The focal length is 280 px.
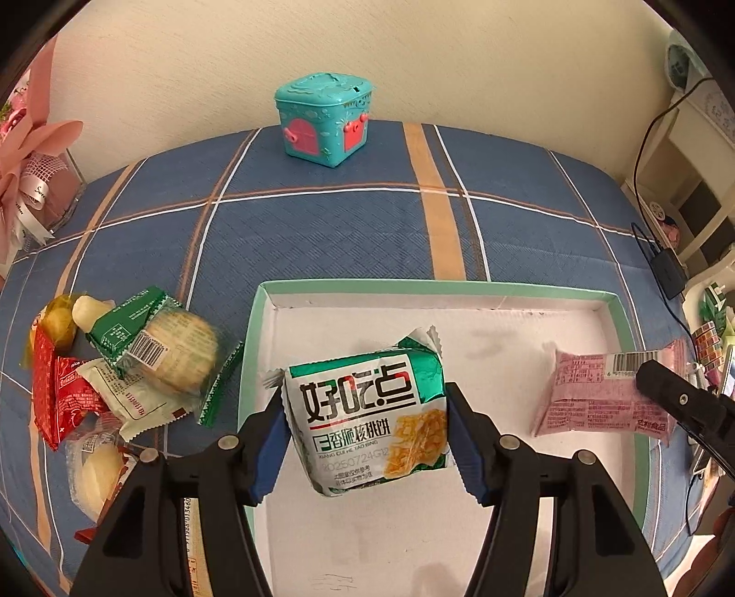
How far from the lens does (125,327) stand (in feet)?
0.439

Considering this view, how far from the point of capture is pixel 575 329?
192 mm

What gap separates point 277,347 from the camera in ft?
0.576

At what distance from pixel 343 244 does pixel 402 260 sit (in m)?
0.047

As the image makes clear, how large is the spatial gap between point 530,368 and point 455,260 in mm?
101

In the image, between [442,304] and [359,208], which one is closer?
[442,304]

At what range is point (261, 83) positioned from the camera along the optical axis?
268 millimetres

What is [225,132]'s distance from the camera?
323 mm

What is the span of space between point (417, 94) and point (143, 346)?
1.360 ft

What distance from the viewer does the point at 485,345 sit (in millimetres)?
183

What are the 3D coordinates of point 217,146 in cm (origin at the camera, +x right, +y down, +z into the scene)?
(-19.3, -22.0, 28.1)

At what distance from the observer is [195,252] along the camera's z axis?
0.676 ft

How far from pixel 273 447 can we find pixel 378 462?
0.038 meters

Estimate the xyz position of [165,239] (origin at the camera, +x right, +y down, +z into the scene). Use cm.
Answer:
(-19.2, -7.3, 21.3)

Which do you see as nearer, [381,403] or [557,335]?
[381,403]

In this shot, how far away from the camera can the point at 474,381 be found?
172mm
